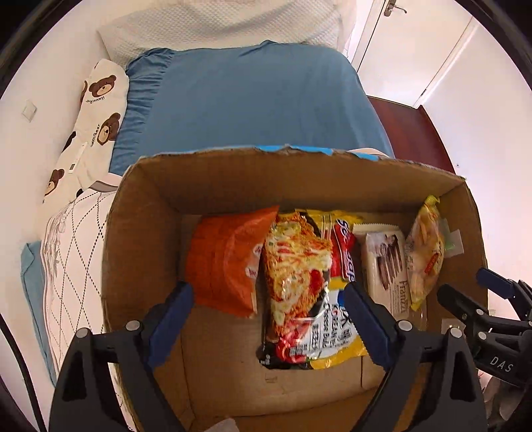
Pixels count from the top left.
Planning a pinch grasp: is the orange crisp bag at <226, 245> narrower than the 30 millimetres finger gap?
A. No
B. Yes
A
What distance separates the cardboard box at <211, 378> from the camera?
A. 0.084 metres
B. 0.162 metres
B
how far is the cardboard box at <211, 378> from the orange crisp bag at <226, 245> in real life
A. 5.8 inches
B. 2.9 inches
A
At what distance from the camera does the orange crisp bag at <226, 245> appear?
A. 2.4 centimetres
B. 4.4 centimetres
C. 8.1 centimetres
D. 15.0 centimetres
D
